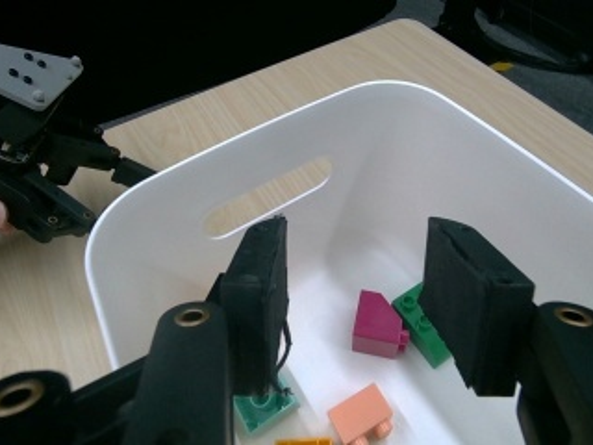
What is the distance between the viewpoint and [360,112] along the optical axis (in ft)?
0.71

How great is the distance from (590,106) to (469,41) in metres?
0.47

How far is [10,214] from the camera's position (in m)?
0.26

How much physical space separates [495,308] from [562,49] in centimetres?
174.4

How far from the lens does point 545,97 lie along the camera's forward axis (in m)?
1.33

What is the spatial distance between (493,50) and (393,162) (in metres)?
1.49

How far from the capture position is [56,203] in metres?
0.27

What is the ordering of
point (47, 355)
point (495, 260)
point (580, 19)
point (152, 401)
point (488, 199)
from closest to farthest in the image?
point (152, 401)
point (495, 260)
point (488, 199)
point (47, 355)
point (580, 19)

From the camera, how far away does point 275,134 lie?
0.653 feet

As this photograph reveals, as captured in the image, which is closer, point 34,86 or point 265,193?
point 34,86

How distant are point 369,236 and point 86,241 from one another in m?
0.24

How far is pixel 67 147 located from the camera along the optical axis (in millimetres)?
305

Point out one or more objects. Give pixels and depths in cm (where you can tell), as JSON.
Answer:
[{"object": "green brick", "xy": [421, 327]}, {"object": "peach brick", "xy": [360, 414], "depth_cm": 21.7}, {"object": "teal-green brick", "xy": [260, 408], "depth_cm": 24.1}, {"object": "magenta brick", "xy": [377, 325], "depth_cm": 24.7}]

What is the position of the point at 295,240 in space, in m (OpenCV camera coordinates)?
(0.000, 0.012, 0.270)

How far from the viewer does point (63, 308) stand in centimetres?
31.4

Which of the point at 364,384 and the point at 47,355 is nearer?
the point at 364,384

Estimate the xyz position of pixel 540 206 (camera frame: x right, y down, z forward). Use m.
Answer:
(0.111, -0.007, 0.176)

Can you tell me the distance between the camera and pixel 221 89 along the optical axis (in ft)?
1.50
